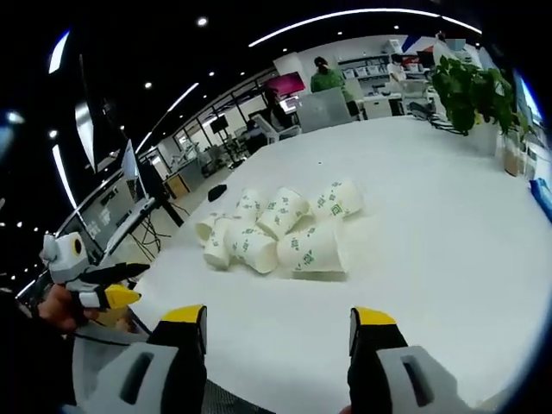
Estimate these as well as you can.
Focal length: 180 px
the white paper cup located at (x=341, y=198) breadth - 5.5 cm.
